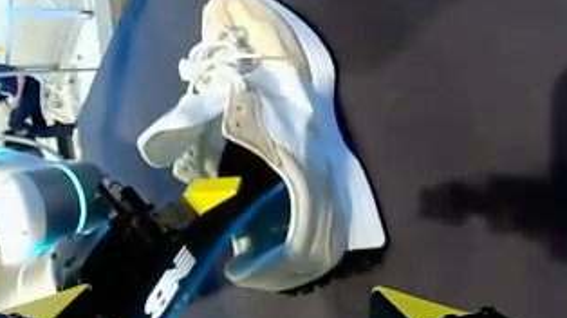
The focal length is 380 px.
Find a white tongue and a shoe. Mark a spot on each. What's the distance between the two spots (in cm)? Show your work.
White tongue: at (174, 132), depth ≈ 26.8 cm
Shoe: at (259, 73), depth ≈ 29.3 cm
Difference in the image plane ≈ 7.8 cm
Depth difference = 29.3 - 26.8 = 2.5 cm
Total distance = √(difference in the image plane² + depth difference²) = √(7.8² + 2.5²) = 8.2 cm
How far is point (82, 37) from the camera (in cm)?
346.6
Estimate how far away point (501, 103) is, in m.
0.200
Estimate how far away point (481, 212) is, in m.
0.217
